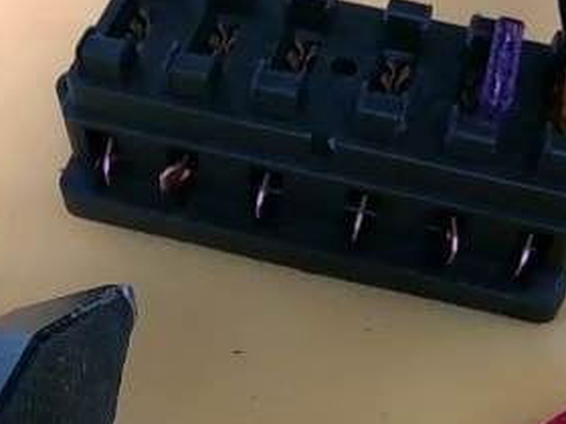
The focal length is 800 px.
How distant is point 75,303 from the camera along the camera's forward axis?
89mm

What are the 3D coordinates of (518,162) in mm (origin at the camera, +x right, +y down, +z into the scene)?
(39, -8, 132)

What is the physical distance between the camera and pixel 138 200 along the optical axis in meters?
0.156

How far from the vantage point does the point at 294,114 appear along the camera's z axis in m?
0.139

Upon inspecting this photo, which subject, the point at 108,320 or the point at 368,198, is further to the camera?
the point at 368,198

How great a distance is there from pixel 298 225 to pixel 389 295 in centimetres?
2.1

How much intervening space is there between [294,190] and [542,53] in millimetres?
52

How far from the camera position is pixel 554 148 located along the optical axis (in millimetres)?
125

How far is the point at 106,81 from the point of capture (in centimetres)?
14.5

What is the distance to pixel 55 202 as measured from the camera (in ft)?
0.554

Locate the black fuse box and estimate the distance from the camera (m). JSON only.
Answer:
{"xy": [328, 180], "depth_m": 0.141}

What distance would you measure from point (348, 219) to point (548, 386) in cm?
4.6

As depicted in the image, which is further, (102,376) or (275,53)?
(275,53)

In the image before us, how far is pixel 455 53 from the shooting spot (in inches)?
5.79

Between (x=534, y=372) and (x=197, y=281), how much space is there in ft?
0.210

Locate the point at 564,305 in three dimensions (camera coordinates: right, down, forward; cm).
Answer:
(5.1, 1.7, 14.3)

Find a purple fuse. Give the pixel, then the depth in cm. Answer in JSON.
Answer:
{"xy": [494, 69], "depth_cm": 13.3}

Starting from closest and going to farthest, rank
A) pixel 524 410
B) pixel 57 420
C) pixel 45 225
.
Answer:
pixel 57 420 < pixel 524 410 < pixel 45 225

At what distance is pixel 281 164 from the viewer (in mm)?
142
